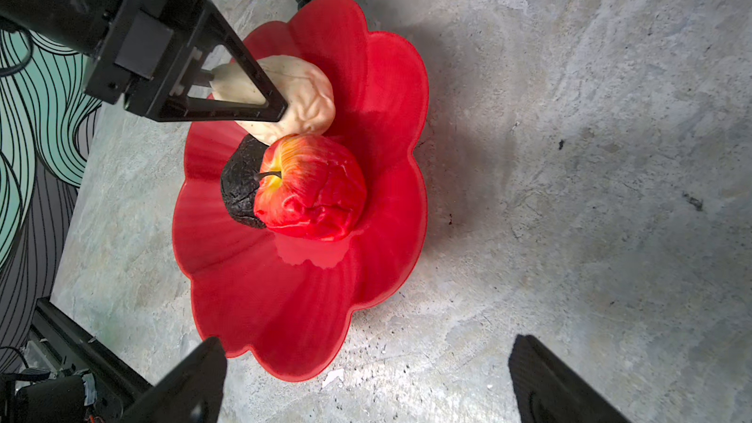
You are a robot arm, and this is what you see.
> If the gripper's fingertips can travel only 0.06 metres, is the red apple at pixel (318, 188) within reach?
no
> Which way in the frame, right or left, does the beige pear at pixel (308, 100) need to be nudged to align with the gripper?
right
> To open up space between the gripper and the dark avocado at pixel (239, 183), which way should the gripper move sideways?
right
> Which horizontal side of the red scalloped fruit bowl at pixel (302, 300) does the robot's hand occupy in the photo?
right
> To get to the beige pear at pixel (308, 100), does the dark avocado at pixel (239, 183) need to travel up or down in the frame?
up
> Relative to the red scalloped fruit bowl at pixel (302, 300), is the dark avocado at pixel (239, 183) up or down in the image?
up
